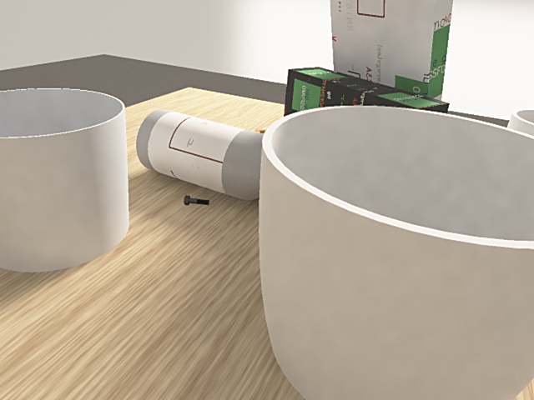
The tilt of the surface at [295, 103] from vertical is 0°.
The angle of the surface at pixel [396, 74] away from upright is 15°.
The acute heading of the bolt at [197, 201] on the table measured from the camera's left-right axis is 6°.
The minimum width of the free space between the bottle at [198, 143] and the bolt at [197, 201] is 0.013 metres.
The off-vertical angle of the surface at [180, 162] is 0°.
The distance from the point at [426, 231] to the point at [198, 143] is 0.265 metres.
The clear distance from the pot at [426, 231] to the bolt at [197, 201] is 0.115 metres.
